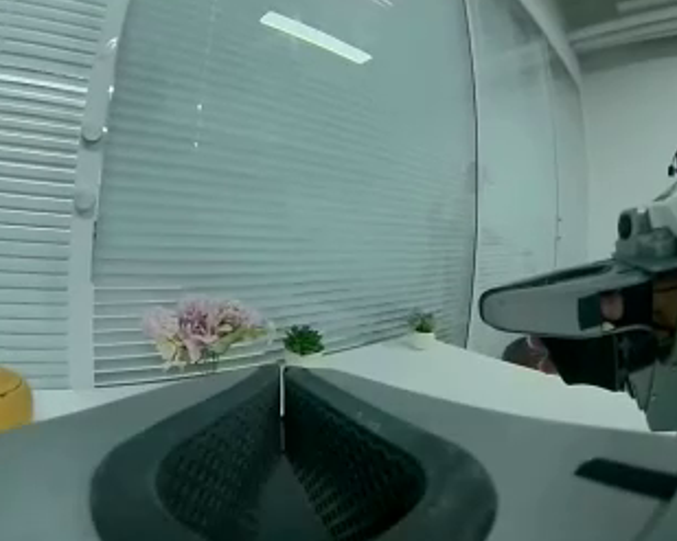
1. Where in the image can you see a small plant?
(303, 342)
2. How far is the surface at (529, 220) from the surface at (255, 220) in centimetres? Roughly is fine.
135
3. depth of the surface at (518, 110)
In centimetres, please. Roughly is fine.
131
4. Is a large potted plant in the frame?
no
